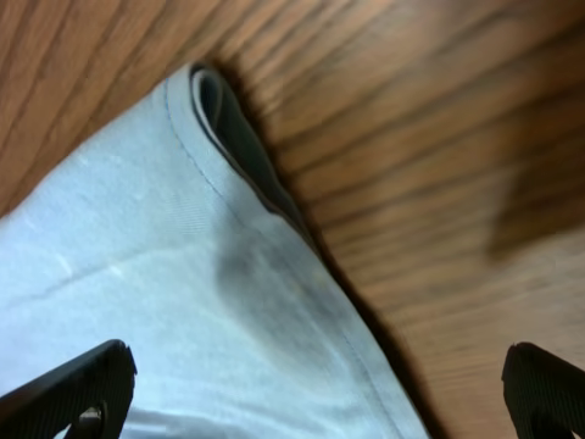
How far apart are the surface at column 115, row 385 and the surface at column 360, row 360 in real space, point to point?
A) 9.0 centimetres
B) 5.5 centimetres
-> A
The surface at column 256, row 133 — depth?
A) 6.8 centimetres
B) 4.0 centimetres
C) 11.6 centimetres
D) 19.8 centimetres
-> C
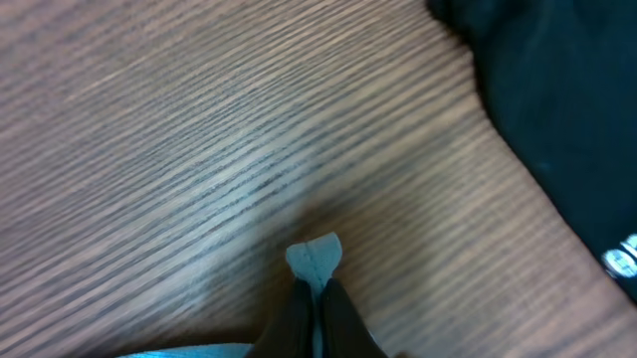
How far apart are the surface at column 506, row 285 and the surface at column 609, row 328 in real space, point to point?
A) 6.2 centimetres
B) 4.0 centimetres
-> B
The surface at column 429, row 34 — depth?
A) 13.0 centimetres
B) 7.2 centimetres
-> A
